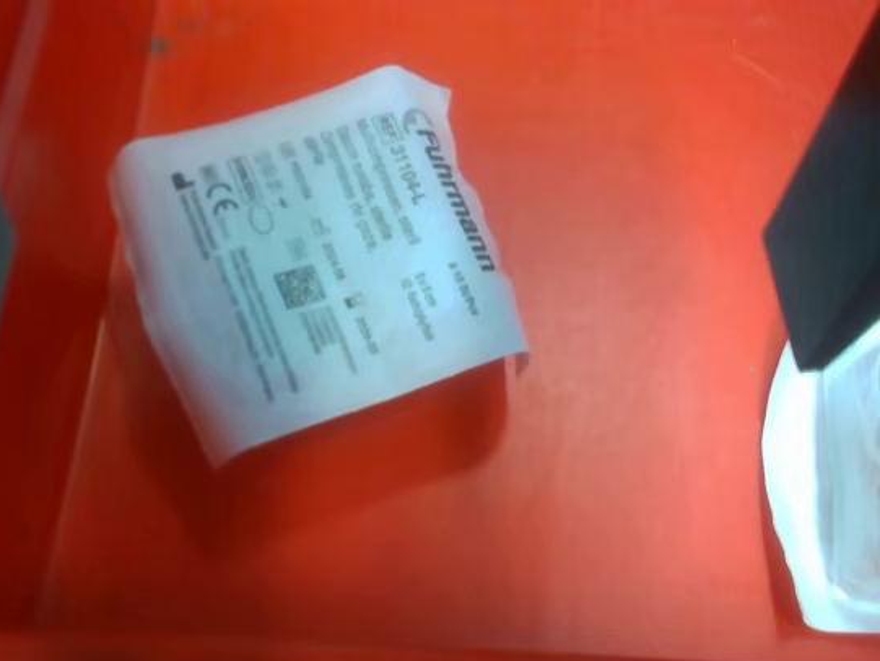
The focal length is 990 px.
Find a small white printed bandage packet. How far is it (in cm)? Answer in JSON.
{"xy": [314, 254], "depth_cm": 19.5}
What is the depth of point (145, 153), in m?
0.202
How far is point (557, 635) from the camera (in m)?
0.191
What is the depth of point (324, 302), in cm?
19.1
